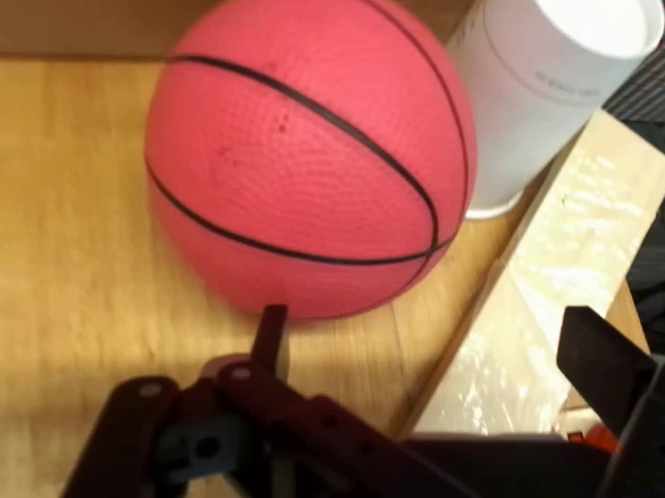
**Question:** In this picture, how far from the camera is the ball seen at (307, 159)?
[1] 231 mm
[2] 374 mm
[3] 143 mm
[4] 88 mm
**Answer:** [3]

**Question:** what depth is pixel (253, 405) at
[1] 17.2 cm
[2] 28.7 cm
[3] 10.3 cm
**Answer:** [3]

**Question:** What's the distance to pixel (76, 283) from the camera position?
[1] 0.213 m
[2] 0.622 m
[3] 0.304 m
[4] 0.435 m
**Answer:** [1]

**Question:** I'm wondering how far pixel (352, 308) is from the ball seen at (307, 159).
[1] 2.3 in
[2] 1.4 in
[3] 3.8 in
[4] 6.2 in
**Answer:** [1]

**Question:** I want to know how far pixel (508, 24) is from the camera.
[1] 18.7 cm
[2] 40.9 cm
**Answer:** [1]

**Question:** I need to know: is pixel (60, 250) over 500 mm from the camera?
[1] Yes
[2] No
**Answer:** [2]

